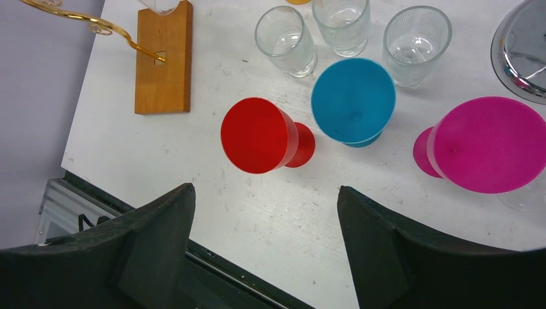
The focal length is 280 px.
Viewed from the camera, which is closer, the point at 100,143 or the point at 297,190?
the point at 297,190

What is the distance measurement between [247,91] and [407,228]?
441 millimetres

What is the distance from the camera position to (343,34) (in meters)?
0.344

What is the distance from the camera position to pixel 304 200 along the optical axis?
45.5cm

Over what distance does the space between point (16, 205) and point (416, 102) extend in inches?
32.94

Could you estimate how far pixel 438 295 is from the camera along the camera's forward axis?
0.203 ft

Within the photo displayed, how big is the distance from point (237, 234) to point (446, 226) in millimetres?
325

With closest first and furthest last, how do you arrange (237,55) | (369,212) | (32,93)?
(369,212) < (237,55) < (32,93)

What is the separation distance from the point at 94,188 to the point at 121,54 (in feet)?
1.003

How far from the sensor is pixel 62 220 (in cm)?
64.6

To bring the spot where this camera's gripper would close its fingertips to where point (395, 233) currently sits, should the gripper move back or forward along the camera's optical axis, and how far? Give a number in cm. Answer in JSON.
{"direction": "back", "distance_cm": 6.7}

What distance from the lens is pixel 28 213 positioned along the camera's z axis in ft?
2.137

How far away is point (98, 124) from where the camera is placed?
2.039ft

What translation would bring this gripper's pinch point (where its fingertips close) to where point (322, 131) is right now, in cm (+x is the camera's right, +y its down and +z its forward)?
(5.6, -4.2, 13.4)

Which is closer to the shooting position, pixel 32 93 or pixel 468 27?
pixel 468 27

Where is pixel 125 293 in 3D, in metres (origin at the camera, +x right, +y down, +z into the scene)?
(-0.041, 0.039, 0.077)

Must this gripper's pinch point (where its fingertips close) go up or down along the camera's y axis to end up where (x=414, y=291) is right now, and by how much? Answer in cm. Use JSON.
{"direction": "down", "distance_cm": 1.7}

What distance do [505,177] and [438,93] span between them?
197mm

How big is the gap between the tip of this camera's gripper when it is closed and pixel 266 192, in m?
0.332

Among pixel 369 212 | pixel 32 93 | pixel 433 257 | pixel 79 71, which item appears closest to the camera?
pixel 433 257

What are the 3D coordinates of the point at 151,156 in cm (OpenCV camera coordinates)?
(-24.3, 0.5, 56.7)

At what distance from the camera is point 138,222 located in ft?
0.293

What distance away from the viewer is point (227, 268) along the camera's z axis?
19.94 inches

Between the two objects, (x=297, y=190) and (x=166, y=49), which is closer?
(x=297, y=190)

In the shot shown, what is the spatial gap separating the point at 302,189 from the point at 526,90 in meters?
0.325

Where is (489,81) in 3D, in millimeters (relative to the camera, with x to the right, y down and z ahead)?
(294, -98, 372)

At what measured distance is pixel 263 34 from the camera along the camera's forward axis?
373 mm
